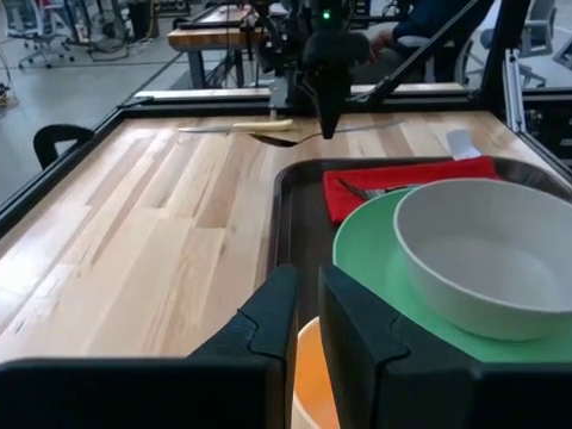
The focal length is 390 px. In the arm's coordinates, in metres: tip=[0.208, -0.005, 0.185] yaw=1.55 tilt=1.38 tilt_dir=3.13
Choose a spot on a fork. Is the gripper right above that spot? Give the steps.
Fork: pixel (352, 188)
Where the gripper would land: below the picture
Offset right in the picture ≈ 0.081 m
Offset up in the picture ≈ 0.375 m
Picture right, in the arm's axes = (cos(yaw), sin(yaw)) = (cos(1.55), sin(1.55)) = (0.021, 1.000)
Picture up, in the arm's axes = (-sin(yaw), cos(yaw)) = (-1.000, 0.021)
Move = offset right · picture right + offset up · picture up = 0.081 · (0.021, 1.000) + 0.375 · (-1.000, 0.021) = (-0.373, 0.089) m
Target = tip + move = (0.208, -0.005) + (-0.373, 0.089) = (-0.165, 0.084) m
Distance to move = √((-0.373)² + 0.089²) = 0.383 m
Lined up (within 0.02 m)? 0.383 ≥ 0.02, so no
